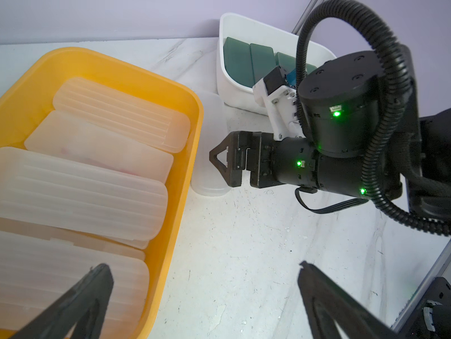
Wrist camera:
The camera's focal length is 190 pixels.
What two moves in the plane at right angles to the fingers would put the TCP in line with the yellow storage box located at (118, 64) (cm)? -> Left by 15.2 cm, up by 8.7 cm
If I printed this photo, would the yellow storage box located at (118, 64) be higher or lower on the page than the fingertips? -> Higher
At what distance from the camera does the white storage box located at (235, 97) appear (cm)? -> Approx. 40.4 cm
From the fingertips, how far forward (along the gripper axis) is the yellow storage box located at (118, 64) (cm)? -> Approx. 29.4 cm
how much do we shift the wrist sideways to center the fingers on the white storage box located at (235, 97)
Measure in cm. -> Right by 5.6 cm
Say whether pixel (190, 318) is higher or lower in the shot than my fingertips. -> Lower
